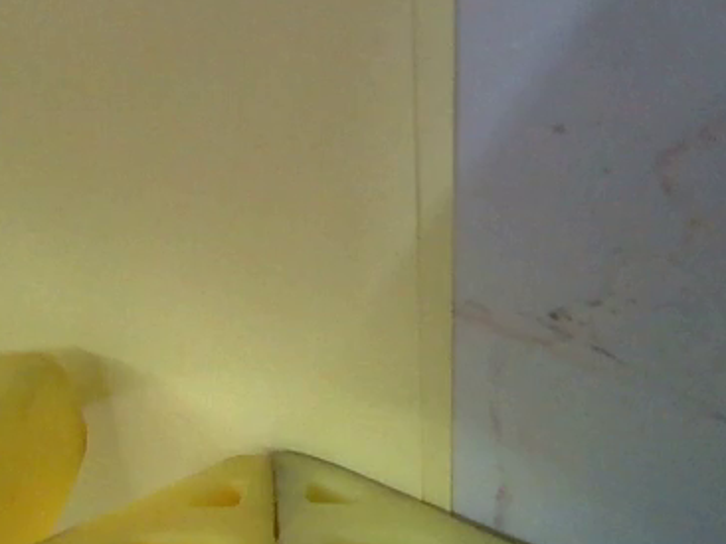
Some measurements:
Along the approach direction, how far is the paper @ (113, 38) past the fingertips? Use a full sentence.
Only counting the approach direction, the paper @ (113, 38) is forward of the fingertip plane by 0.7 centimetres.
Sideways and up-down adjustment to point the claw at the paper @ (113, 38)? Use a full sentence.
The in-plane displacement between the gripper axis and the paper @ (113, 38) amounts to 1.7 centimetres left and 5.4 centimetres up.
